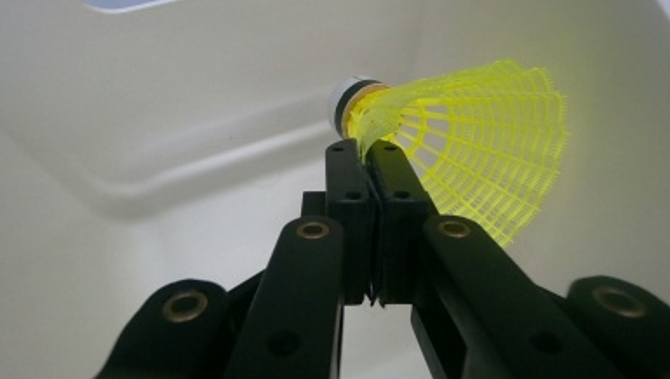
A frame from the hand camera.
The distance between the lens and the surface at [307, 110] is 22.0 cm.
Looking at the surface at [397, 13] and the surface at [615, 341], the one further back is the surface at [397, 13].
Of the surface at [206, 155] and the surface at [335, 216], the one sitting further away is the surface at [206, 155].
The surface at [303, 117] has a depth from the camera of 22.0 cm.
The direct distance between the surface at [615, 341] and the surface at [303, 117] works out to 18.8 cm.
